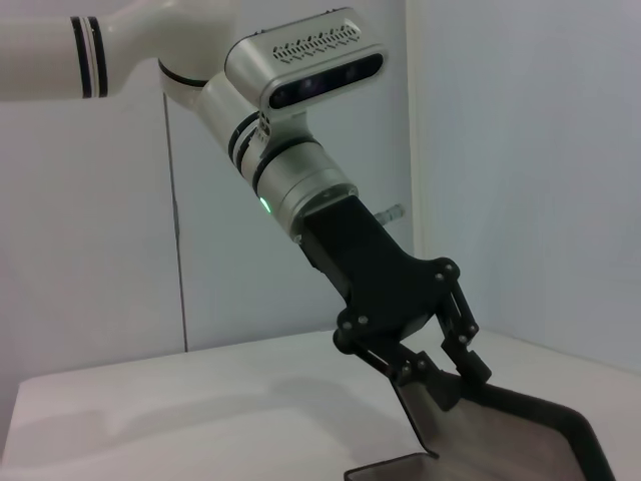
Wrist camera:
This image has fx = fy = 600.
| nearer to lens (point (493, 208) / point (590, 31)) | point (590, 31) |
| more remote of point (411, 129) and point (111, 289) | point (411, 129) |
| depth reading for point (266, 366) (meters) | 0.741 |
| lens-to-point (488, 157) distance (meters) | 0.787 |
